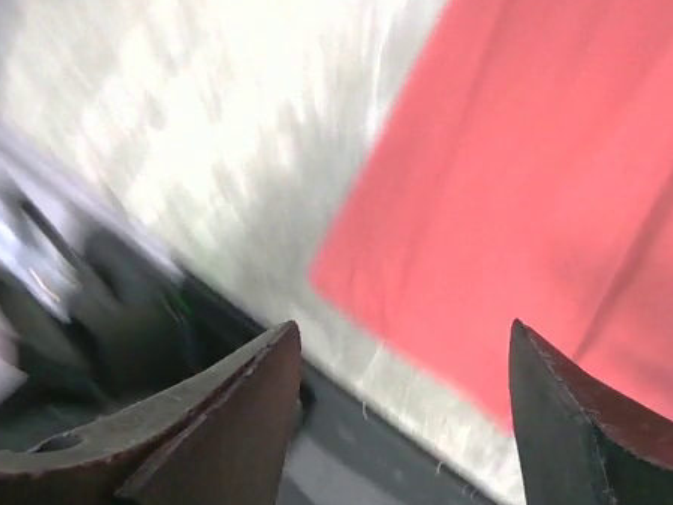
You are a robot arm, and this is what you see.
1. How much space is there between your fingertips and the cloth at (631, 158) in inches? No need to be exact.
5 inches.
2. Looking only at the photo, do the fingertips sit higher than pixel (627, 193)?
No.
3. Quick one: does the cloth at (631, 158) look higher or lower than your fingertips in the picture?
Higher.
